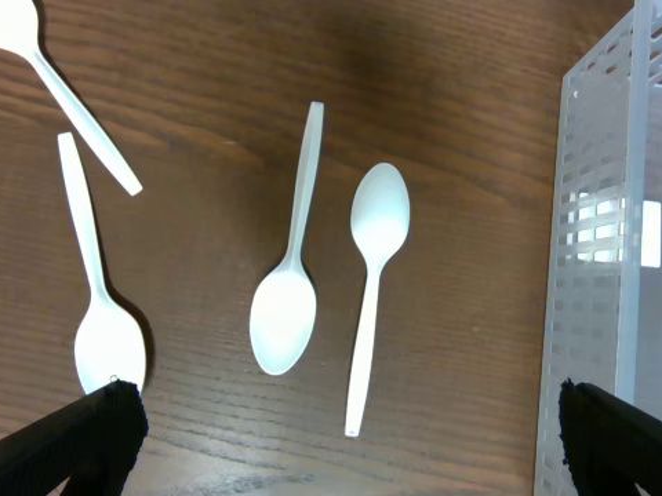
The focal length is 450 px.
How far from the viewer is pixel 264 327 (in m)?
0.267

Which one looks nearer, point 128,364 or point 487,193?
point 128,364

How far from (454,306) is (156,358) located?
0.185 meters

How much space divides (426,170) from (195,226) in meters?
0.151

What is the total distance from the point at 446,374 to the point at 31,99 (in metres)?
0.306

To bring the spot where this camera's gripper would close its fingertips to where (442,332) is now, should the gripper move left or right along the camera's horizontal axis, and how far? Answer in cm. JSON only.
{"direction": "right", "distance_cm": 6.8}

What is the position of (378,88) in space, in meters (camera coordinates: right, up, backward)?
(0.031, 0.104, -0.293)

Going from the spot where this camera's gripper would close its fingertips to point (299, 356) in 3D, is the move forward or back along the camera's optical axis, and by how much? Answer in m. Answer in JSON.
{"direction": "forward", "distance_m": 0.174}

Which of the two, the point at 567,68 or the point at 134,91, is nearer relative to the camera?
the point at 134,91

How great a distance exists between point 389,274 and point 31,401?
0.222 m

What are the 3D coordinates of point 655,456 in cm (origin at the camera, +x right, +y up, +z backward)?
(4.8, -3.1, -6.4)

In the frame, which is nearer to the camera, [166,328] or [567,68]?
[166,328]

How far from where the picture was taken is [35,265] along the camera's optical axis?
267mm

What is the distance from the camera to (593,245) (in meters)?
0.239

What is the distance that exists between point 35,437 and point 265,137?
0.777ft

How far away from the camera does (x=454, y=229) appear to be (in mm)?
289

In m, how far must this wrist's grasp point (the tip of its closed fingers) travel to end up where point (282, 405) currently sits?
0.189

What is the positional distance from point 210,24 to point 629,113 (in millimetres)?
249

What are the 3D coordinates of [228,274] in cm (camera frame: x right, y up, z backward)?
(-6.2, -1.6, -27.5)

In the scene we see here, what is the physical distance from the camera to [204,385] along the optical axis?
0.268 meters

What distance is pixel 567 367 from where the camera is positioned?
0.844 ft

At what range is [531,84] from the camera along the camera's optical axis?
0.302 metres

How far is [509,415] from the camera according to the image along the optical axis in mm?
281

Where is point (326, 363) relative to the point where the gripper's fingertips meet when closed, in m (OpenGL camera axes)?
(-0.005, -0.037, -0.180)

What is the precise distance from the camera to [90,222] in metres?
0.270
